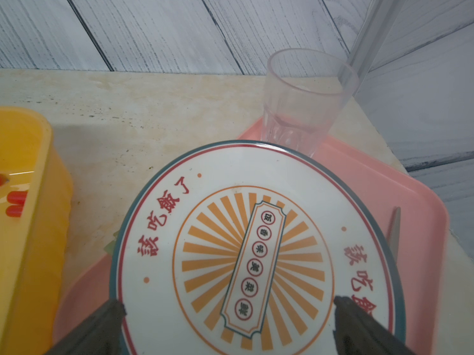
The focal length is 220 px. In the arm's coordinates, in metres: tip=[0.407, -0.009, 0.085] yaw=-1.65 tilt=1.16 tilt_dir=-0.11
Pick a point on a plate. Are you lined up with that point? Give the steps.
Plate: at (248, 236)
Spot straight below the gripper: (225, 324)
Gap right in the image ≈ 0.018 m
Gap up in the image ≈ 0.057 m
Image right, in the arm's axes = (cos(yaw), sin(yaw)) = (cos(-1.65), sin(-1.65)) = (-0.079, -0.997)
Image up, in the arm's axes = (-sin(yaw), cos(yaw)) = (0.997, -0.079)
Move = gap right * image right + gap up * image up = 0.018 * (-0.079, -0.997) + 0.057 * (0.997, -0.079) = (0.055, -0.022) m
Target = tip + move = (0.407, -0.009) + (0.055, -0.022) = (0.462, -0.031) m
Distance to move = sqrt(0.055^2 + (-0.022)^2) = 0.059 m
Lined up (within 0.02 m)? 0.059 >= 0.02, so no
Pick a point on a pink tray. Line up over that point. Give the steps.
Pink tray: at (386, 188)
Spot straight below the gripper: (225, 324)
Gap right in the image ≈ 0.178 m
Gap up in the image ≈ 0.124 m
Image right, in the arm's axes = (cos(yaw), sin(yaw)) = (cos(-1.65), sin(-1.65)) = (-0.079, -0.997)
Image up, in the arm's axes = (-sin(yaw), cos(yaw)) = (0.997, -0.079)
Move = gap right * image right + gap up * image up = 0.178 * (-0.079, -0.997) + 0.124 * (0.997, -0.079) = (0.110, -0.187) m
Target = tip + move = (0.407, -0.009) + (0.110, -0.187) = (0.517, -0.196) m
Distance to move = sqrt(0.110^2 + (-0.187)^2) = 0.217 m
Already lined up (within 0.02 m)? 0.217 >= 0.02, so no
